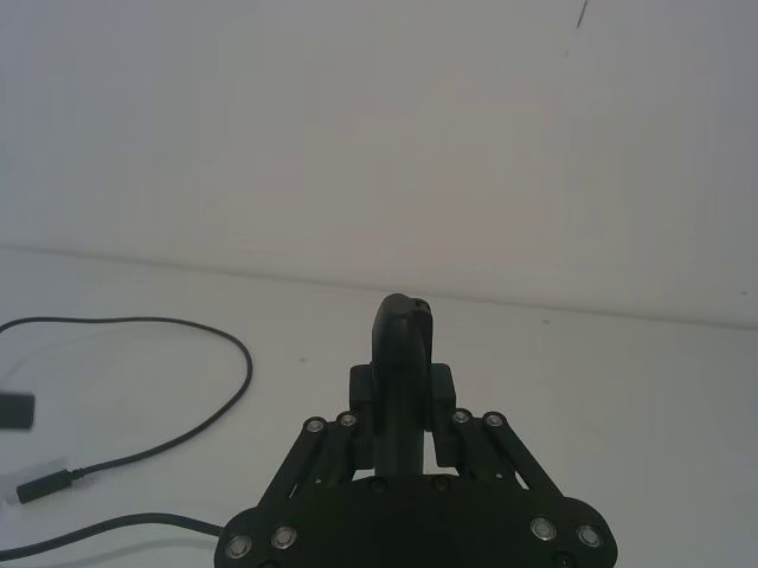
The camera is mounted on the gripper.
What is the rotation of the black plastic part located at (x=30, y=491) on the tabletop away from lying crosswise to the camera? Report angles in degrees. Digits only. 38
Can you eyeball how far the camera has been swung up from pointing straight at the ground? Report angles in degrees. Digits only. 65
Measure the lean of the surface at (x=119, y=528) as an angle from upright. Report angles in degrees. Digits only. 90
